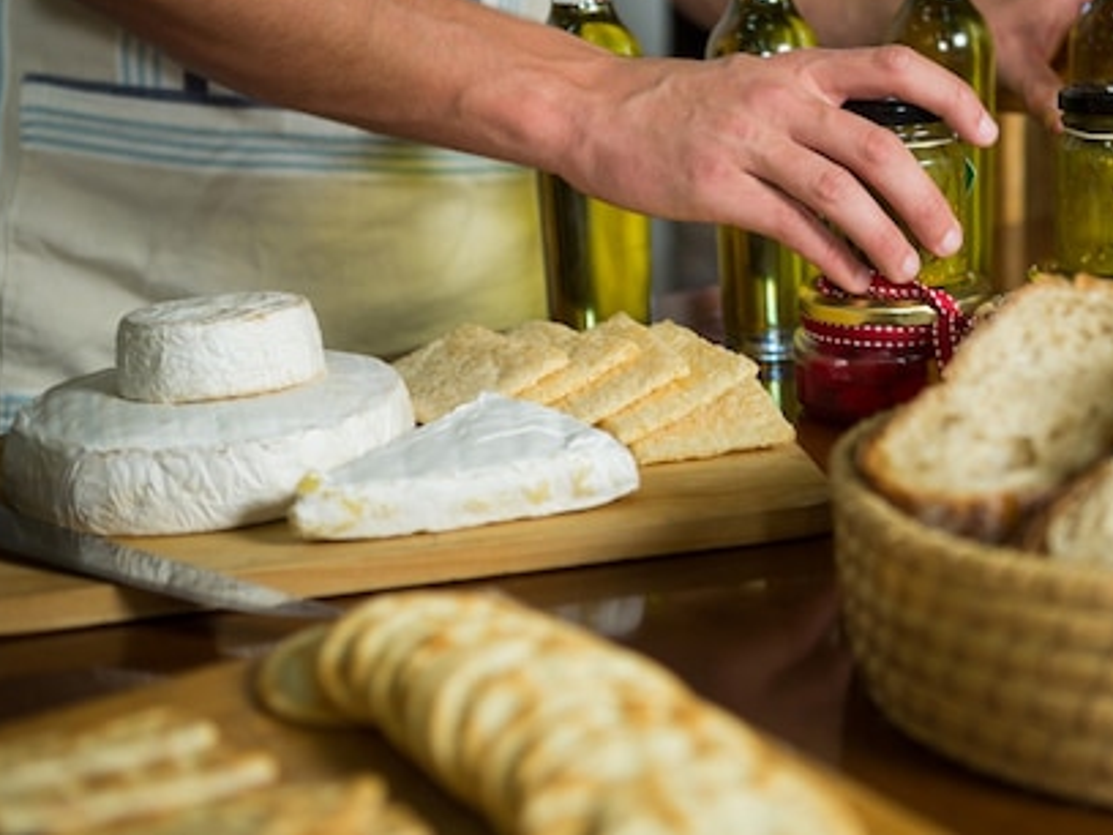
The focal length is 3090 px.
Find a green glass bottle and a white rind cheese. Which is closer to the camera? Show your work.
Green glass bottle: pixel (762, 34), depth ≈ 152.2 cm
White rind cheese: pixel (195, 451), depth ≈ 120.7 cm
Depths: 120.7 < 152.2
Closer: white rind cheese
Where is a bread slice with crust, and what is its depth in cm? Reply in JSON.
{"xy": [1016, 407], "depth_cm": 109.7}
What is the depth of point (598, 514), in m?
1.233
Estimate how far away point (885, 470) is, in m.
1.064
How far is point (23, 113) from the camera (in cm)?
173.0
